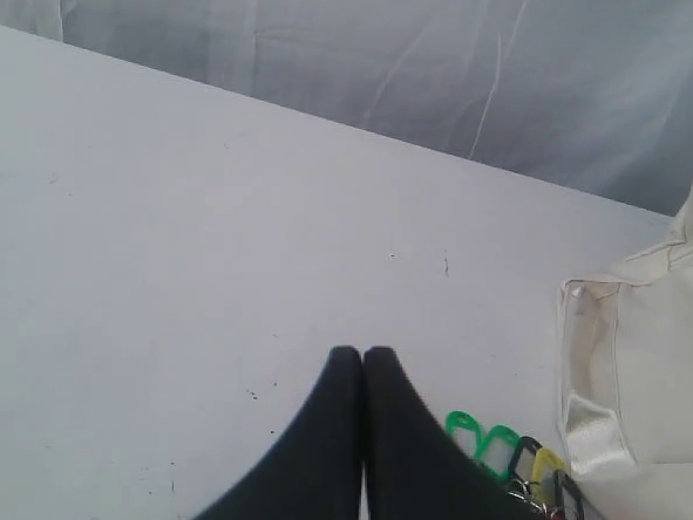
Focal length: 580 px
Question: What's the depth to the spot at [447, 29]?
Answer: About 737mm.

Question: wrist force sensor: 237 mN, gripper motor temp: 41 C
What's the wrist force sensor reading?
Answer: 237 mN

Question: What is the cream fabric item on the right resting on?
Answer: It's resting on the white table surface.

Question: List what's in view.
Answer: gripper fingers, scissors-like handles in green, yellow and black, cream fabric item, white table, grey sheeting

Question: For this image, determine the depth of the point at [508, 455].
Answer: About 348mm.

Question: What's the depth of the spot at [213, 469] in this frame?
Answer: About 295mm.

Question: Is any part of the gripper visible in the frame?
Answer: Yes, its dark fingers show at the bottom center.

